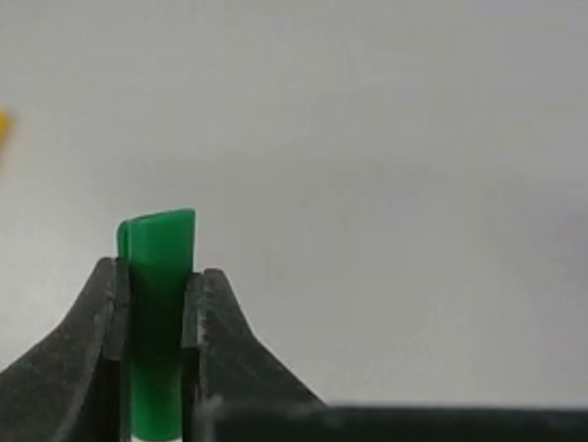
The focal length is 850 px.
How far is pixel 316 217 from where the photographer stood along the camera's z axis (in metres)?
0.384

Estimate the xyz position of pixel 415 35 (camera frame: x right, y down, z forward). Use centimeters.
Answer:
(5.8, -9.0, 41.3)

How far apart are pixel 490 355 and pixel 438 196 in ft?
0.238

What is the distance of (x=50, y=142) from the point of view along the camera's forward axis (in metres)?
0.435

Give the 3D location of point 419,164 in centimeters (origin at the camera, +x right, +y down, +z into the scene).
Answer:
(5.5, -2.6, 38.4)

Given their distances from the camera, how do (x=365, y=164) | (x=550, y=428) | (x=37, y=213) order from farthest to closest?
(x=37, y=213) > (x=365, y=164) > (x=550, y=428)

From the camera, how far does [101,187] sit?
1.367 ft

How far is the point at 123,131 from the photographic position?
1.403 feet

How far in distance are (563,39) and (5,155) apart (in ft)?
0.931

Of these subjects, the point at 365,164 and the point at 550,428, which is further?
the point at 365,164

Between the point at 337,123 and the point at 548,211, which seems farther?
the point at 337,123

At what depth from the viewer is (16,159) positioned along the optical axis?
0.436 metres

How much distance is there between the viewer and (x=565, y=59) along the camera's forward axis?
0.389 m

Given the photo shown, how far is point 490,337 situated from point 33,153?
247mm

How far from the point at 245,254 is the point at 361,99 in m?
0.093

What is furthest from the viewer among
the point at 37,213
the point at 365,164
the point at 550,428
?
the point at 37,213

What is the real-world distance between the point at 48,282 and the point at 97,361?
319mm

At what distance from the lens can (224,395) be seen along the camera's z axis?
88mm

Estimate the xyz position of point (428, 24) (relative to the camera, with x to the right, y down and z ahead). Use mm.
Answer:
(64, -95, 414)

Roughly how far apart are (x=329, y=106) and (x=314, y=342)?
0.116 metres

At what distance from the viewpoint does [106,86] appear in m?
0.442

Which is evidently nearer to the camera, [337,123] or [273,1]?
[337,123]

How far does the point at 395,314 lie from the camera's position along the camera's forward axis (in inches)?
14.10
